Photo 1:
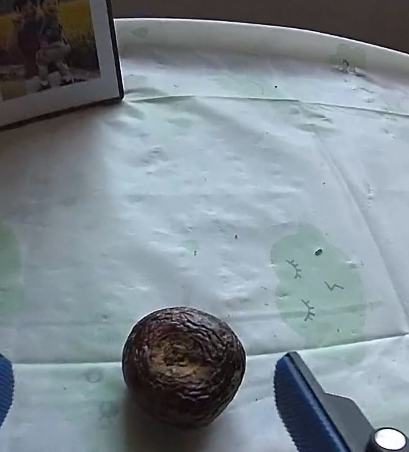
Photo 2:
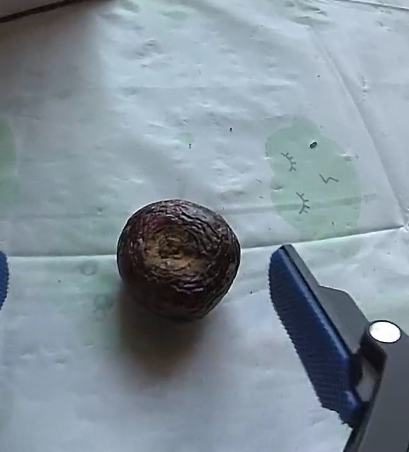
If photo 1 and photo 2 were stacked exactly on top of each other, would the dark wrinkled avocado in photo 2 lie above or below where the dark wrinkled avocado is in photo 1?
above
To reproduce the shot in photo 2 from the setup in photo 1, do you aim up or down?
down
